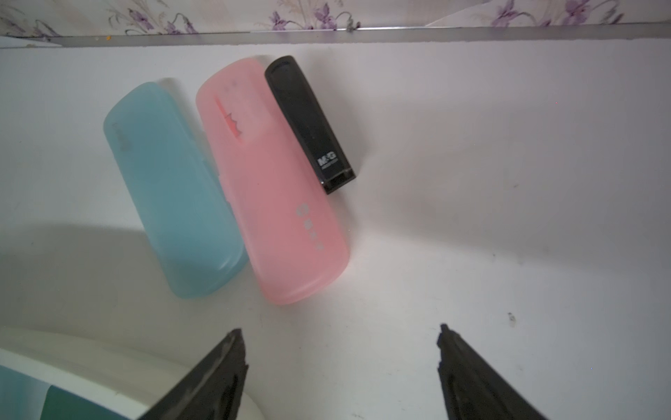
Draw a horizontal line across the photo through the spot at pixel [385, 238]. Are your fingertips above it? no
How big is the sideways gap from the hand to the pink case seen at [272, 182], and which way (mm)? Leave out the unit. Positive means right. -59
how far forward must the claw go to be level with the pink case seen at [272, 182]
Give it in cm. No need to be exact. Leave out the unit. 12
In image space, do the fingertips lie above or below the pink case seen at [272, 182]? below
